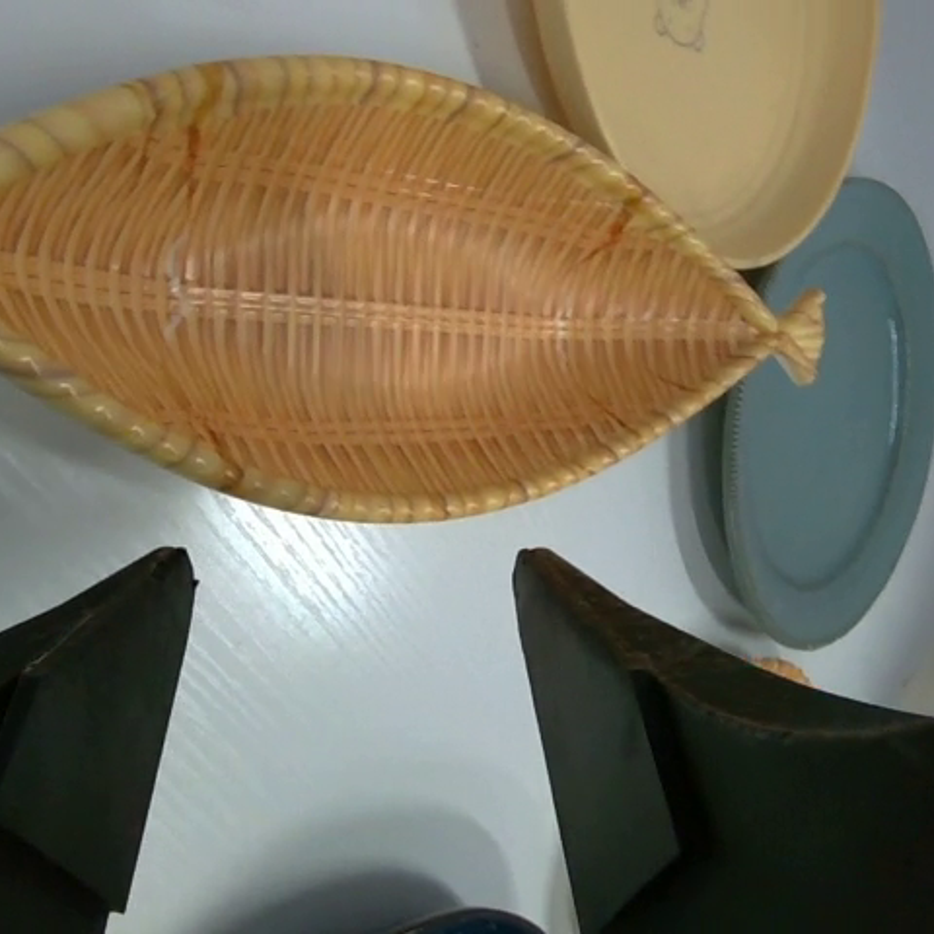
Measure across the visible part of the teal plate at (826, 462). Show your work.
True span ~ 21.4 cm
Edges: (789, 646), (873, 182)
Span in the image = sqrt((873 - 789)**2 + (646 - 182)**2) = 472 px
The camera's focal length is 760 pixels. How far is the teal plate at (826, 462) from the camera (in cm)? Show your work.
Distance from the camera = focal length * true span / span in the image = 760 * 21.4 / 472 = 34.5 cm
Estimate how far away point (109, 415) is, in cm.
13.2
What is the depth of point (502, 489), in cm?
20.9
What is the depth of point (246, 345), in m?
0.176
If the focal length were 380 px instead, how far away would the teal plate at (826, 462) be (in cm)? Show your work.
Distance from the camera = focal length * true span / span in the image = 380 * 21.4 / 472 = 17.2 cm
